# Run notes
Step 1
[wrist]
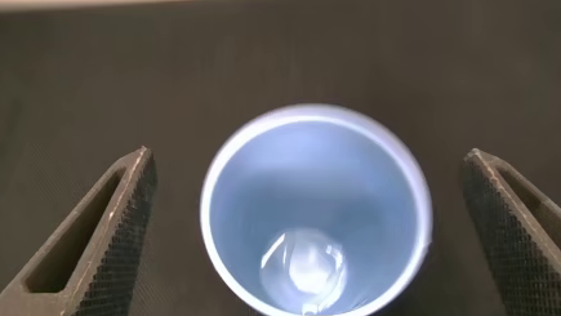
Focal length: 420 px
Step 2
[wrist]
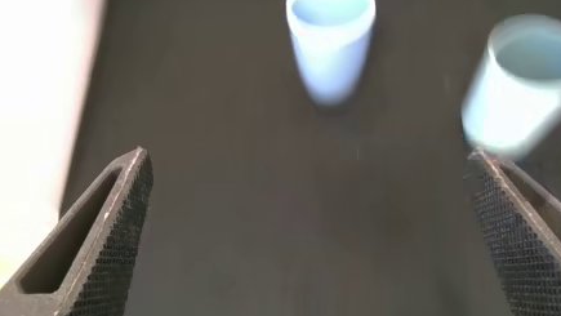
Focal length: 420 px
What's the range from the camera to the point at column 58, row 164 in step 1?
approx. 28.3 centimeters
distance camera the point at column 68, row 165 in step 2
approx. 45.6 centimeters
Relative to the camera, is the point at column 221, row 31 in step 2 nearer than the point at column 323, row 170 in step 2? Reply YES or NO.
NO
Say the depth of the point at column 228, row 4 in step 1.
approx. 34.6 centimeters
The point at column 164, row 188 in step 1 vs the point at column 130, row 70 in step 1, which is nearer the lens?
the point at column 164, row 188 in step 1
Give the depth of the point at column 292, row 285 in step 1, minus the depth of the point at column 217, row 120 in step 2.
-23.2 centimeters
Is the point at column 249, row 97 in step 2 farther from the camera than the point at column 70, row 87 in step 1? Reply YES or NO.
YES
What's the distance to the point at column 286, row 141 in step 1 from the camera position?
approx. 17.2 centimeters
